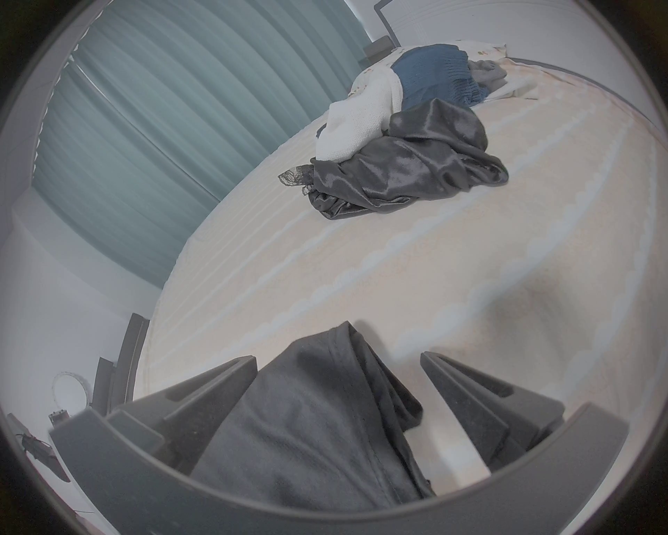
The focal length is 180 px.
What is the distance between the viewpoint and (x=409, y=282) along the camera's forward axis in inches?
5.15

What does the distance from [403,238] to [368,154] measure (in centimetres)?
10.9

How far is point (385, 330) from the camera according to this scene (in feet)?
0.403

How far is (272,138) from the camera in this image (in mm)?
1125

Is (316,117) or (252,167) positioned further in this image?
(252,167)

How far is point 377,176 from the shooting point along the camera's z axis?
172mm

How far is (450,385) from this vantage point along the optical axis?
0.061 metres

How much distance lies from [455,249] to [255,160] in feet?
5.020

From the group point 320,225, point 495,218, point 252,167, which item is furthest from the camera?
point 252,167

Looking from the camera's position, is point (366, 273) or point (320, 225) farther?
point (320, 225)

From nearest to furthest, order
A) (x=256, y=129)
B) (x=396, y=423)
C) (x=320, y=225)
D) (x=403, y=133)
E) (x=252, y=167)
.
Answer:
(x=396, y=423)
(x=403, y=133)
(x=320, y=225)
(x=256, y=129)
(x=252, y=167)

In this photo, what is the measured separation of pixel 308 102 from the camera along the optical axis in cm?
99.0

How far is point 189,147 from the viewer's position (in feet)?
3.187

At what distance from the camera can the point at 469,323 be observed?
0.309 ft

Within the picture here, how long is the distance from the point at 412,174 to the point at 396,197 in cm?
2.8

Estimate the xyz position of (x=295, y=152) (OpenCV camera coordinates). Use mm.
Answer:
(-132, -403, 563)

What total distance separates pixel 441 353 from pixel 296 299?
141mm

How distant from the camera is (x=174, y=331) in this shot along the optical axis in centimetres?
38.2

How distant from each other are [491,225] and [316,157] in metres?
0.220

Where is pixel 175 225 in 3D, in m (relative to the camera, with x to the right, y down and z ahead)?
(-1.508, -0.401, 1.363)

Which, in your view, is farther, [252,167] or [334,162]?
[252,167]

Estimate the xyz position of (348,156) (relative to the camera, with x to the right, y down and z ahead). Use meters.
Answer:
(0.019, -0.141, 0.208)

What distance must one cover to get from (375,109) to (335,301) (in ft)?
0.751
